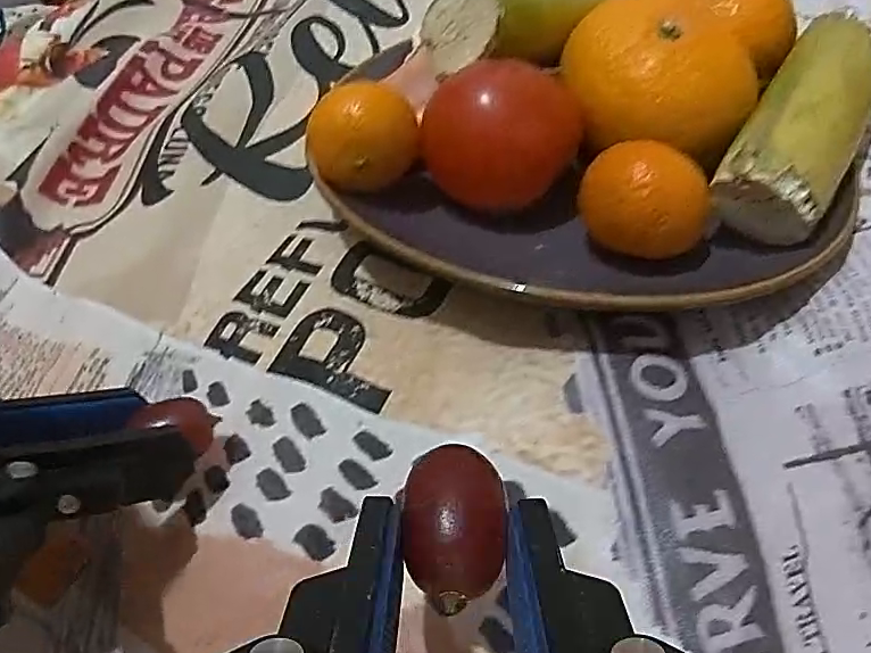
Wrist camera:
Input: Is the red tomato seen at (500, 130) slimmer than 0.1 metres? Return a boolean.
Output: True
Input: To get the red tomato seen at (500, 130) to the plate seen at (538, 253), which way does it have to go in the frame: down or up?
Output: Down.
